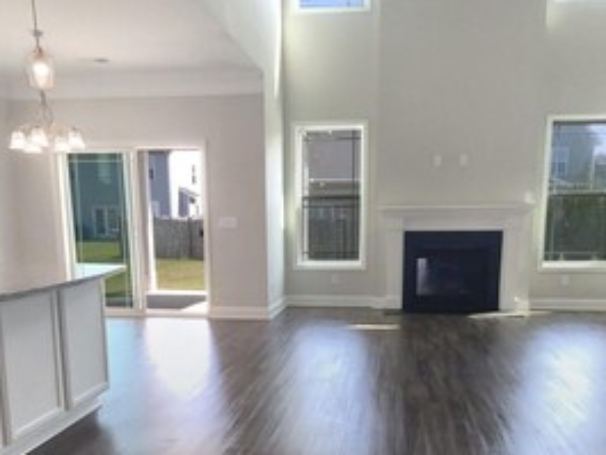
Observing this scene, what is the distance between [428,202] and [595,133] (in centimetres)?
230

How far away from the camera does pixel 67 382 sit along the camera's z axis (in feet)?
11.1

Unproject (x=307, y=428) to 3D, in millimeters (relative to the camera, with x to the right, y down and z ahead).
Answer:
(28, 1210, 3331)

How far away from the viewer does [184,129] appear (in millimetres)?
7159

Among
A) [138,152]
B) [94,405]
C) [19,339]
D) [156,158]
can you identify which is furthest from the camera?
[156,158]

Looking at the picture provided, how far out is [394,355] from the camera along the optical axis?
5.23 meters

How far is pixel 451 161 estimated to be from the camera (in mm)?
7810

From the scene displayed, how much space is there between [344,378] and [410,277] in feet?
11.3

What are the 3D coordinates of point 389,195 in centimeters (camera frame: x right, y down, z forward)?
(115, -34, 794)

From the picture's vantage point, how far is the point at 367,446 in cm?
306

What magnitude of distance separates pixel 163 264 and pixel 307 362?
21.9 feet

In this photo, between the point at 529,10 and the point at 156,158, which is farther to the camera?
the point at 156,158

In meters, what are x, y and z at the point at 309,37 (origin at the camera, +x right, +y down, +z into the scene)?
(0.10, -2.35, 8.22)

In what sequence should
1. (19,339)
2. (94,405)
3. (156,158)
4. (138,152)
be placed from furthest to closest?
1. (156,158)
2. (138,152)
3. (94,405)
4. (19,339)

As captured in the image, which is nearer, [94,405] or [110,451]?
[110,451]

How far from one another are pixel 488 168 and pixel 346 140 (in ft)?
6.20

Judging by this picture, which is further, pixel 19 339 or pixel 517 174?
pixel 517 174

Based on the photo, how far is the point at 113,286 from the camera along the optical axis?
24.9ft

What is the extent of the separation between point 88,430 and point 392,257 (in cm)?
504

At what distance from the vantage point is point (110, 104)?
731 centimetres

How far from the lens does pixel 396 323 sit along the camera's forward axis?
6.81 m

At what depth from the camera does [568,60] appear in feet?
25.8

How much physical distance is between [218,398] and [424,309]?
14.0 feet
